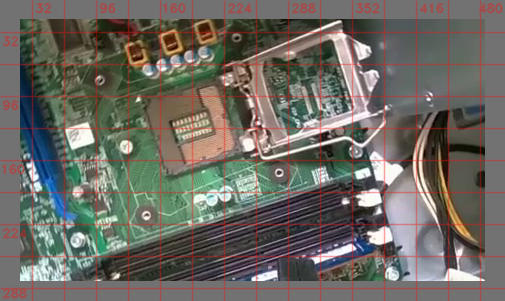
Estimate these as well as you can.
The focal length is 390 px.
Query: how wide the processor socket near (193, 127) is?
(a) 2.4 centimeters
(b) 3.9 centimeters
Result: b
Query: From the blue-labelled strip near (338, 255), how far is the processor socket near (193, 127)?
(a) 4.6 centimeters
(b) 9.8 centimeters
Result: b
